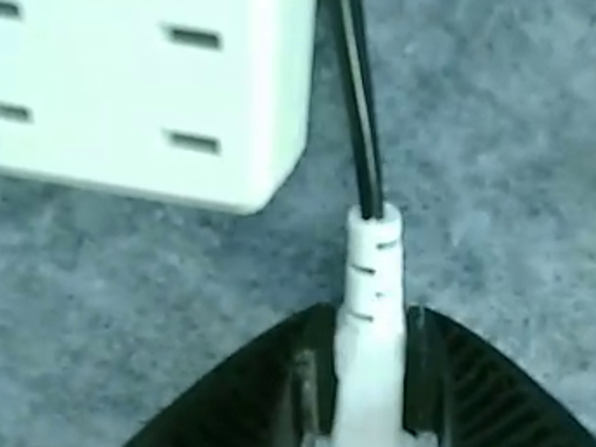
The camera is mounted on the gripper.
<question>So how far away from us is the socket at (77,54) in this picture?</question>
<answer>9.2 cm</answer>
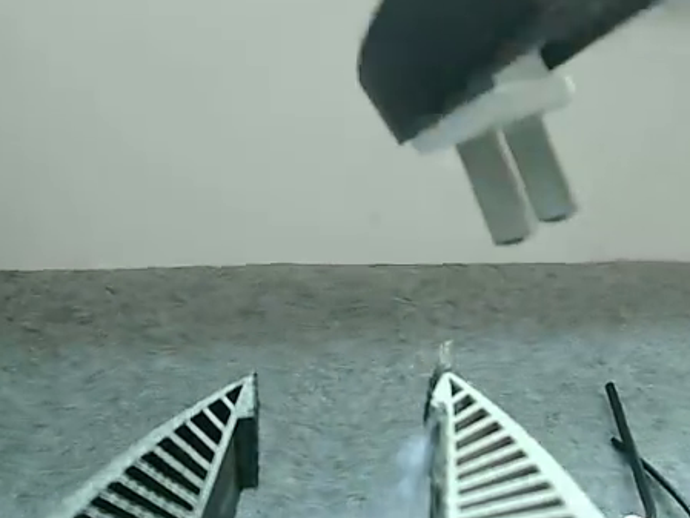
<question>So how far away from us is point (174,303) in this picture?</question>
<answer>43.2 cm</answer>
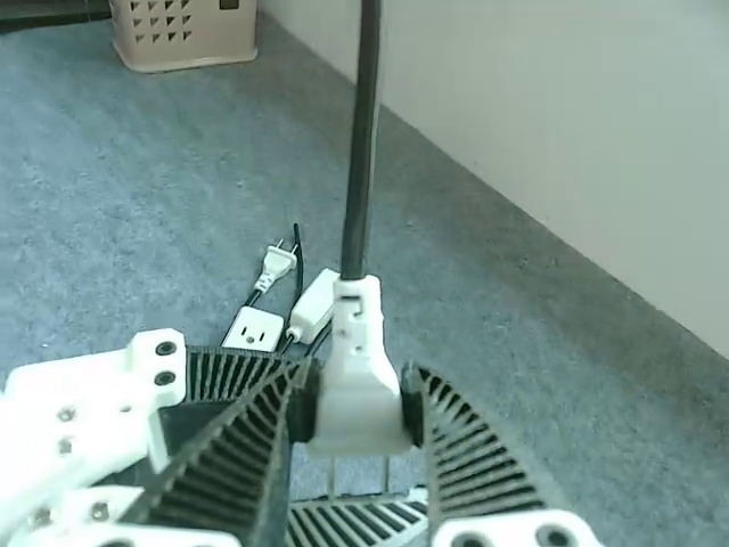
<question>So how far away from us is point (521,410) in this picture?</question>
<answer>36.0 cm</answer>
